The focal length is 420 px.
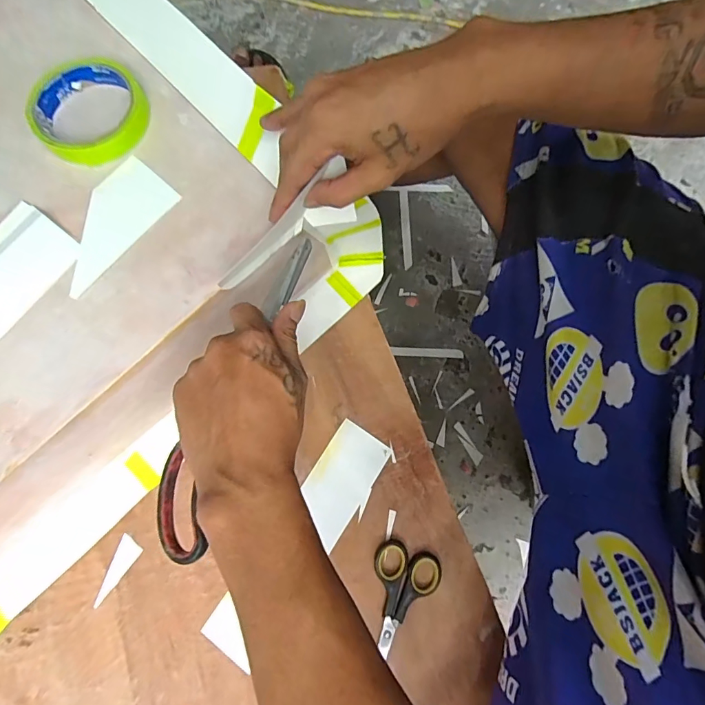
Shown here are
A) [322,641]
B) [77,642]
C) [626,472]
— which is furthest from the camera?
[77,642]

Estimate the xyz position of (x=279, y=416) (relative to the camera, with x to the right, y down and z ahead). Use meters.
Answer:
(-0.045, 0.039, 0.258)

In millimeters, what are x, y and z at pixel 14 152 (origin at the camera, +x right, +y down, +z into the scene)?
(-282, -167, 351)

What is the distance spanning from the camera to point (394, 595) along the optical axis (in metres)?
0.390

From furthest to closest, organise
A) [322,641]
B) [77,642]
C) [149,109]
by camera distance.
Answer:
[77,642], [149,109], [322,641]

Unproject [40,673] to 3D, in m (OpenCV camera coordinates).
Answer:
(-0.289, 0.297, 0.389)

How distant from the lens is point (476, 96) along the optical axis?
0.234 metres

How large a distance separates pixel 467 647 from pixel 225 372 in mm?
338

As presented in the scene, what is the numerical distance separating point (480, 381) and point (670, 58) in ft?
1.626

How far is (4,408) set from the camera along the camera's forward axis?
0.306m

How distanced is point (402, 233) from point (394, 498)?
1.574 ft

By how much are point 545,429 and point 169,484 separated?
30.1cm

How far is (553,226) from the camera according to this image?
1.247ft

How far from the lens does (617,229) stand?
14.65 inches

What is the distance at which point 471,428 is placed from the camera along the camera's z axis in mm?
662

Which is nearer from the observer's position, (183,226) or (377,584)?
(183,226)

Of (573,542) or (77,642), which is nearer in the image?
(573,542)

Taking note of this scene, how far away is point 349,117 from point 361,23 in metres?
0.812

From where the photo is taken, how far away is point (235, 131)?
1.133 feet

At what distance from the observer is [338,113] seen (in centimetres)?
23.2

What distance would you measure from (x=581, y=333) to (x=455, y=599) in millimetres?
265

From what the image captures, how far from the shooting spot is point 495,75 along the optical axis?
0.230m

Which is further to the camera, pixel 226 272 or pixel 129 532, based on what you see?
pixel 129 532
